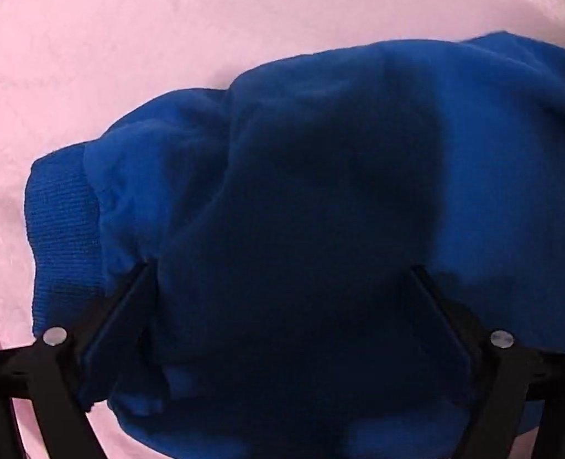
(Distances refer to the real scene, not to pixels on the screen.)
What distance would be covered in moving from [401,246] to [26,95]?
0.221 m

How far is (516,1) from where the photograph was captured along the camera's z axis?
14.4cm

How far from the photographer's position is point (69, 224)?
0.344 ft

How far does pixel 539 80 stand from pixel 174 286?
0.159 metres

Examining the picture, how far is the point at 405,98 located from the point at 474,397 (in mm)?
95

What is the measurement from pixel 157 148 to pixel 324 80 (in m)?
0.060

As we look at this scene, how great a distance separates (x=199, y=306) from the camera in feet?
0.320

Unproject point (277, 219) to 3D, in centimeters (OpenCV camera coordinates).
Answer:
(-0.1, -0.3, 9.9)

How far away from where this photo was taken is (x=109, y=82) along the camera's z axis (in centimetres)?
15.3

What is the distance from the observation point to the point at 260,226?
0.321ft

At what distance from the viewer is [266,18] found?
0.495 feet

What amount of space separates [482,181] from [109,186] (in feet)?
0.425

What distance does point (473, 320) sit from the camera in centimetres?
8.0

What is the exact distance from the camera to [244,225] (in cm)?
9.7

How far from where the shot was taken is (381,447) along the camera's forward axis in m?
0.095

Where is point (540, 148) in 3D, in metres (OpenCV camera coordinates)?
(0.103, -0.027, 0.104)

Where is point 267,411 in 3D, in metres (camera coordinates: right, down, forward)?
(-0.005, 0.059, 0.098)
